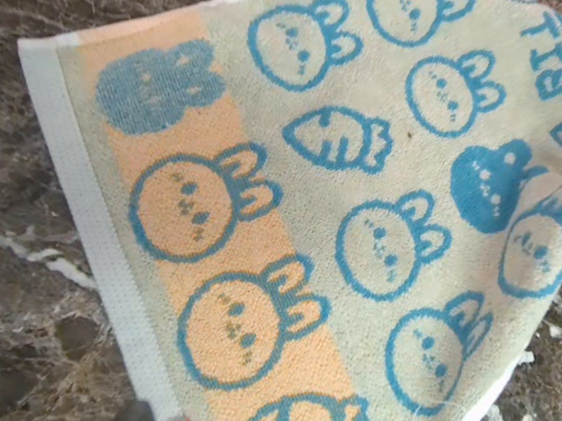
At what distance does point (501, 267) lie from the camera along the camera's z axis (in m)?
0.25

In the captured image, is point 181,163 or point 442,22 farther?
point 442,22

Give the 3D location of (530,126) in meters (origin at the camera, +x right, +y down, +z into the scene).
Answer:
(0.161, -0.050, 0.281)

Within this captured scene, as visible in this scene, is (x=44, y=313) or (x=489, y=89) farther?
(x=489, y=89)

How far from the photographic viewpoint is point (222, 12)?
0.27 m

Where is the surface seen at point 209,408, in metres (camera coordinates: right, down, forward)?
(-0.029, 0.082, 0.237)

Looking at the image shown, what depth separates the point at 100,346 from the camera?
0.779 ft

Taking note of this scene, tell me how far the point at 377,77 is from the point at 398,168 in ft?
0.18

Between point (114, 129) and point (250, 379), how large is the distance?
5.11 inches

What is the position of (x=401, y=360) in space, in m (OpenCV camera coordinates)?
(0.064, 0.072, 0.250)

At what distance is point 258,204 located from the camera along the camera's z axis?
0.26 metres

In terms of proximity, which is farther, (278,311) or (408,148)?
(408,148)

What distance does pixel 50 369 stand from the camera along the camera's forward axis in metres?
0.23

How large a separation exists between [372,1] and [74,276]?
8.20 inches

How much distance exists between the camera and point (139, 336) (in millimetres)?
240

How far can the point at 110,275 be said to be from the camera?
242 mm

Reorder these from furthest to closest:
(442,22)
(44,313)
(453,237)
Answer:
(442,22), (453,237), (44,313)

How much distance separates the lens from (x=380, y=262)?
0.26 m

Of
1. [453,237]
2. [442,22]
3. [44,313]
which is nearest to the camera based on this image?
[44,313]

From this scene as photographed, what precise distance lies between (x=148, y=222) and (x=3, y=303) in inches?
2.45

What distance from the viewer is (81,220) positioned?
245 mm

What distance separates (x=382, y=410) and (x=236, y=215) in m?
0.12

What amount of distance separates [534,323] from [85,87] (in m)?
0.25
